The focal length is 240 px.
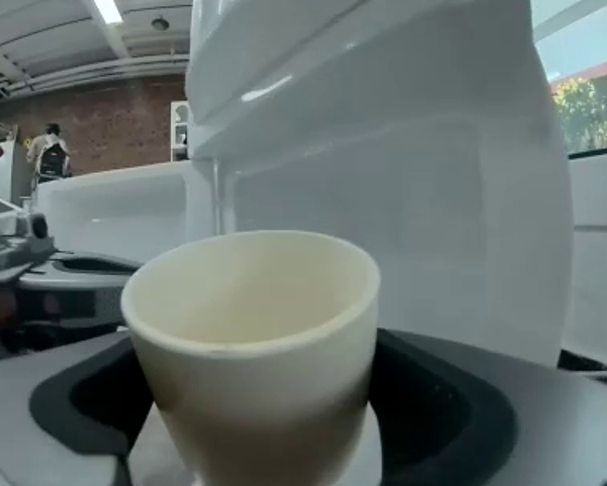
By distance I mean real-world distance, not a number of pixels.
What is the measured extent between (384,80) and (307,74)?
0.043 m

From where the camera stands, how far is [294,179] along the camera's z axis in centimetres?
21.0

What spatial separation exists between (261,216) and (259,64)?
0.488 ft

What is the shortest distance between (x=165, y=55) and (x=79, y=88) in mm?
1605

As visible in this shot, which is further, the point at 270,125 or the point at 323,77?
the point at 270,125

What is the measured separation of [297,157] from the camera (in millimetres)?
202

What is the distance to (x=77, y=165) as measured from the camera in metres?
2.511

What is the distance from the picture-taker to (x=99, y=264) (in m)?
0.159

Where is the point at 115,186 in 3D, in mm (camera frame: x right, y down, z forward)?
(-249, -73, 255)

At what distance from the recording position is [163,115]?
287.0 centimetres

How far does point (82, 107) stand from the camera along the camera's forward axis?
2388 mm

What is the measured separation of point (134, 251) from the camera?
0.992 ft

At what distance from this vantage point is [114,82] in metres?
2.502

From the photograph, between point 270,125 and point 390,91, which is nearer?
point 390,91

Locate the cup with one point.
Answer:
[254, 352]

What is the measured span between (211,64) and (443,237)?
202 mm

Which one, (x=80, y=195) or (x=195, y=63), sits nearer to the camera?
(x=195, y=63)

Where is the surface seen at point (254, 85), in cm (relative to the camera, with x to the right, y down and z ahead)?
(-3.1, -11.1, 14.6)
